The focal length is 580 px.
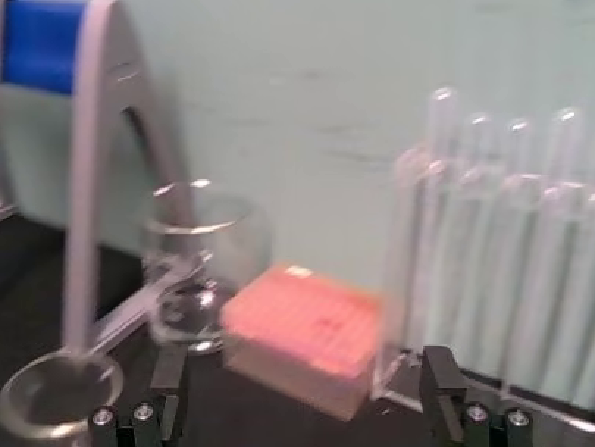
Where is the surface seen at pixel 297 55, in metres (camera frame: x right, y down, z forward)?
(0.000, -0.129, 0.434)

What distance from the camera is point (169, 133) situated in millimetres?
530

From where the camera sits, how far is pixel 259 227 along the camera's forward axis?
1.709 feet

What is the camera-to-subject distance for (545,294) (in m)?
0.413

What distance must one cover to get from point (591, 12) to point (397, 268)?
22.0 centimetres

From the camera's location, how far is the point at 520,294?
0.423 meters

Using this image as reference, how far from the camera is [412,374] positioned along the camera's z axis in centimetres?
46.1

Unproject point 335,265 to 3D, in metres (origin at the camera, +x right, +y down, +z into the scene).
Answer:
(0.032, 0.035, 0.497)

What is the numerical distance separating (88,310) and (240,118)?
197mm

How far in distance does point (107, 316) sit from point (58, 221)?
0.227 m

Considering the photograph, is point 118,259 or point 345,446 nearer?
point 345,446

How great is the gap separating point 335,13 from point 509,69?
126 mm

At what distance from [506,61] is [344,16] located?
11.6 centimetres

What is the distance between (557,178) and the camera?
0.363 m

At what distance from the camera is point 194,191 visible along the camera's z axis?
1.634 ft

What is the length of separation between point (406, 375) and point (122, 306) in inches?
9.68

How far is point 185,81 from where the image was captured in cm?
49.8

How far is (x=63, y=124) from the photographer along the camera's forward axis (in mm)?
602

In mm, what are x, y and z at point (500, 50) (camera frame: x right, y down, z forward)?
(129, -110, 364)

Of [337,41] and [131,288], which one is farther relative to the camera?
[131,288]
